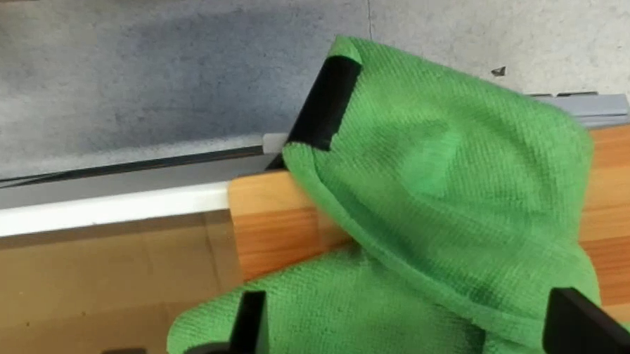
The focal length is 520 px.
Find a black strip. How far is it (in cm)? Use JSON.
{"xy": [325, 101], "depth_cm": 23.1}
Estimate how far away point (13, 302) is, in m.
0.34
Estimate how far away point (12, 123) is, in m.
0.82
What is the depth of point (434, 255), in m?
0.22
